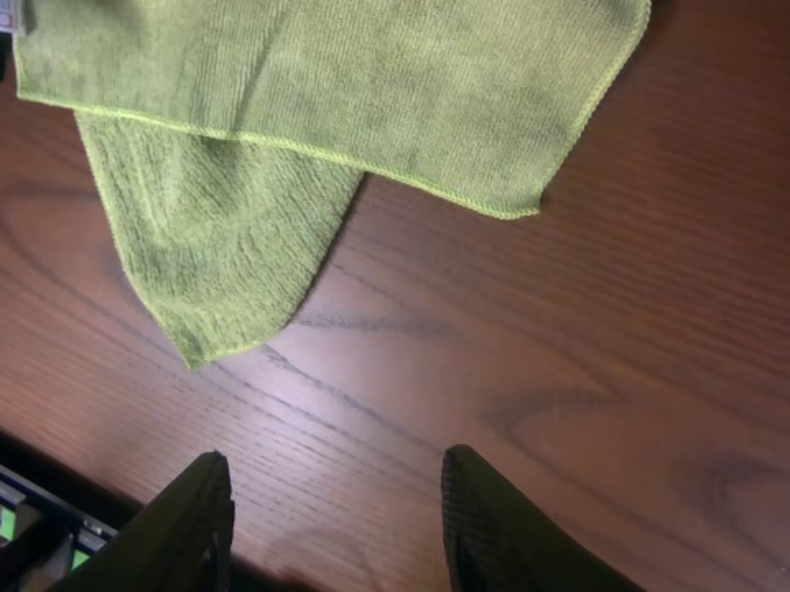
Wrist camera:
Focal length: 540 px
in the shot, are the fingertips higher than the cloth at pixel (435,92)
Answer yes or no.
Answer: no
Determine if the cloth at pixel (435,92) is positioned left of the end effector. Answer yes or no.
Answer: no
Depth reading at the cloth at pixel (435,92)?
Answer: approximately 23.5 centimetres
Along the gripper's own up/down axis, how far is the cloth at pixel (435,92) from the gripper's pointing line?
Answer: 5.4 centimetres up
